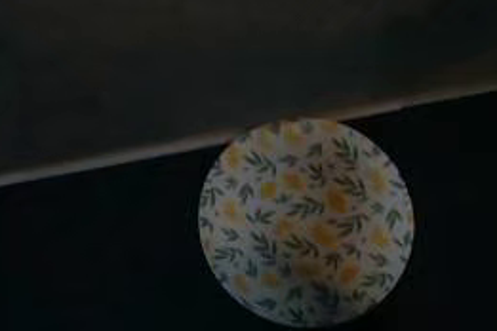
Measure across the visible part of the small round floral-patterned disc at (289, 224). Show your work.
Actual size ≈ 19.1 cm
Edge pixels: (198, 224), (414, 224)
Size in the image = 414 - 198 = 216 px
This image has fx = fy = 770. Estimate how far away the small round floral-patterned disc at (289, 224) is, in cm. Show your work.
Depth = focal length · actual size / size in the image = 770 · 19.1 / 216 = 68.1 cm
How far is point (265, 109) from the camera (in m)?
0.584
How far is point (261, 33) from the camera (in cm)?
44.8
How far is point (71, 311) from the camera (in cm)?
67.8
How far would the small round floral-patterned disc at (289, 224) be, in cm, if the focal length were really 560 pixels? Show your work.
Depth = focal length · actual size / size in the image = 560 · 19.1 / 216 = 49.5 cm
